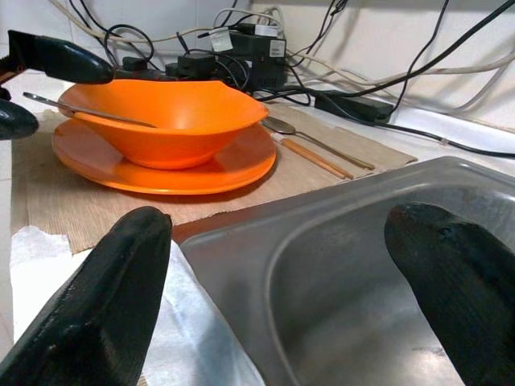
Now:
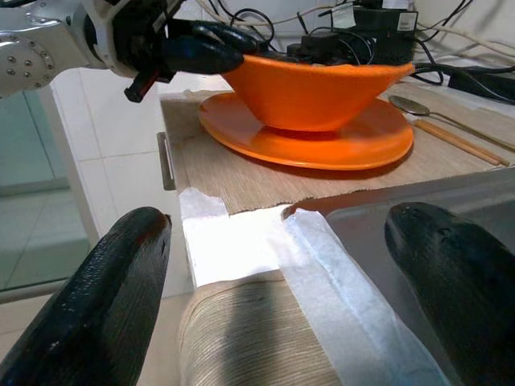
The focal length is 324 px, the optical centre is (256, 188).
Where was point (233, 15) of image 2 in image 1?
[108, 30]
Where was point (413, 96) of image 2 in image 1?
[283, 117]
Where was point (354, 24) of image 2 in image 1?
[231, 47]
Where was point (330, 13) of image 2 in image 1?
[208, 35]
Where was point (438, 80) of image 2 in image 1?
[306, 100]
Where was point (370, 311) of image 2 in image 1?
[210, 342]
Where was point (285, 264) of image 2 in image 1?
hidden
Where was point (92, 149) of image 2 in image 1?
out of view
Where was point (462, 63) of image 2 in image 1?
[324, 87]
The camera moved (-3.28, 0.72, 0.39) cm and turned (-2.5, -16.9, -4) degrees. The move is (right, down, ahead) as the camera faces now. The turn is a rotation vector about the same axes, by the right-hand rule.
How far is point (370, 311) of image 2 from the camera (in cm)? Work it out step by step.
In image 1: (210, 342)
Lens distortion: small
With the camera's turn undone = (210, 342) rotated by (2.5, 16.9, 4) degrees = (296, 324)
Shift in x = 296 - 370 = -74 px
Pixels from centre = 296 - 256 = 40 px
Depth = (focal length · move right - pixels from centre · move ahead) / shift = (324 · (-3.28) - 40 · 0.39) / (-74) = (-1062.72 - 15.6) / (-74) = -1078.32 / (-74) = 14.6 cm
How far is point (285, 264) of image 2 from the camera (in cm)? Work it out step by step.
In image 1: hidden, so can't triangulate
Depth ≈ 16.6 cm
